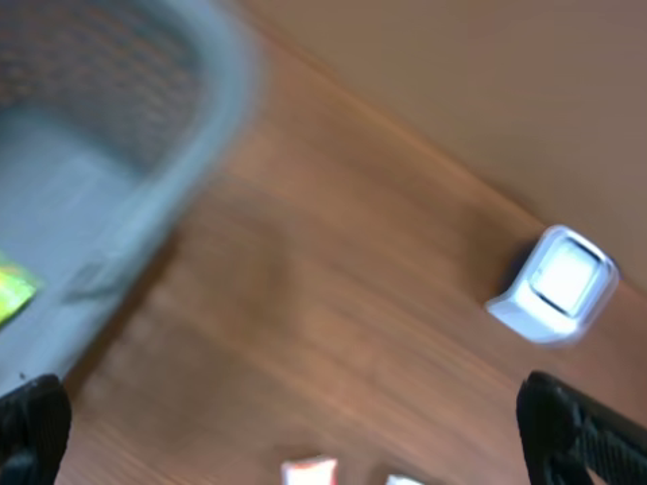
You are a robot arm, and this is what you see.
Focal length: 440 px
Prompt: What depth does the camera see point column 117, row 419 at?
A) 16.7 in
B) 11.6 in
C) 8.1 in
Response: A

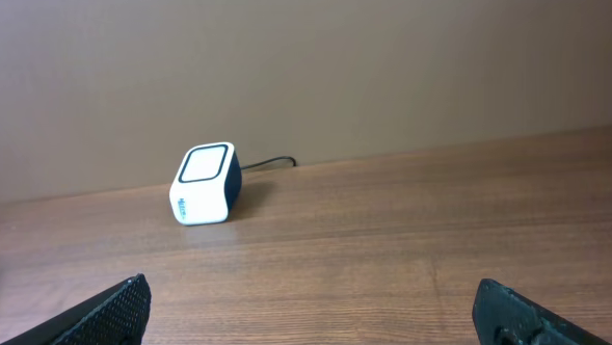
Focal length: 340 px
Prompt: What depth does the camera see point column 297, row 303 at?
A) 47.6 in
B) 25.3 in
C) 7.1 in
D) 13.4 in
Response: D

